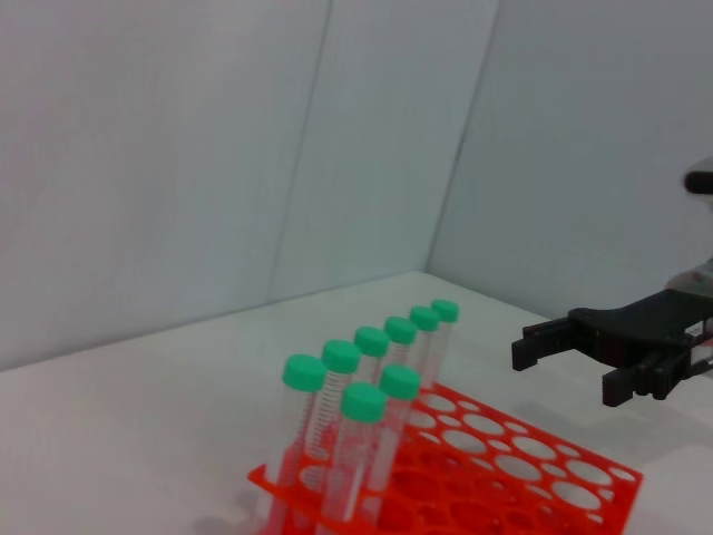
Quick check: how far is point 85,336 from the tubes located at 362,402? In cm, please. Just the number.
32.0

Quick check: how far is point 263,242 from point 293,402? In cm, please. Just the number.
37.9

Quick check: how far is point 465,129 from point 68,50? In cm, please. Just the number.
64.5

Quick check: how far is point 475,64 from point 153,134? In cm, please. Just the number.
55.3

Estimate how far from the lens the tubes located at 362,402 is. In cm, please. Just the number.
32.0

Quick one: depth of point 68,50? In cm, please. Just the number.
46.0

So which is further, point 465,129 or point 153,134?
point 465,129

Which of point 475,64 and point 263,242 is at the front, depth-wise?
point 263,242

